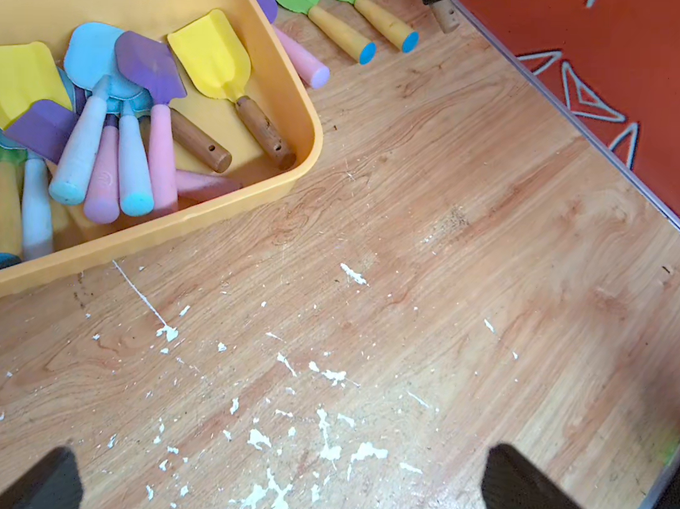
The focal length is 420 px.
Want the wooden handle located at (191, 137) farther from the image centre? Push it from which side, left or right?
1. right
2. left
1. right
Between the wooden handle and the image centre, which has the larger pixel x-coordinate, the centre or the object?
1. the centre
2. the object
1. the centre
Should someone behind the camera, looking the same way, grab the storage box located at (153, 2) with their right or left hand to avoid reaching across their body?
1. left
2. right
1. left
